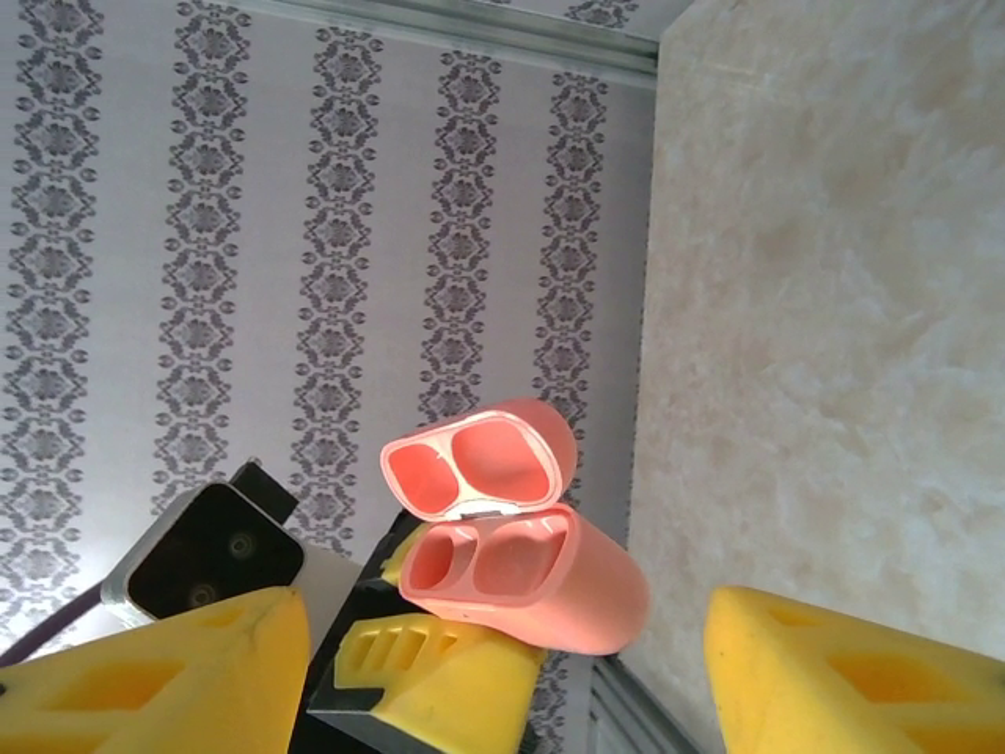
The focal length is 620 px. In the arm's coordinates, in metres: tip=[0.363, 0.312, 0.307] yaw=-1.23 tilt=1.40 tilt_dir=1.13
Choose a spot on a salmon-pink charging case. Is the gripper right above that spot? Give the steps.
Salmon-pink charging case: pixel (518, 574)
Spot straight below the gripper: right of the picture
Error right in the picture ≈ -0.027 m
Error up in the picture ≈ 0.007 m
Picture right, in the arm's axes = (cos(yaw), sin(yaw)) = (cos(-1.23), sin(-1.23)) = (0.334, -0.942)
Picture up, in the arm's axes = (-sin(yaw), cos(yaw)) = (0.942, 0.334)
Move = error right * picture right + error up * picture up = -0.027 * (0.334, -0.942) + 0.007 * (0.942, 0.334) = (-0.002, 0.028) m
New position = tip + move = (0.363, 0.312) + (-0.002, 0.028) = (0.361, 0.340) m
Length of the move = sqrt((-0.002)^2 + 0.028^2) = 0.028 m
Lined up (within 0.02 m)? 0.028 >= 0.02, so no
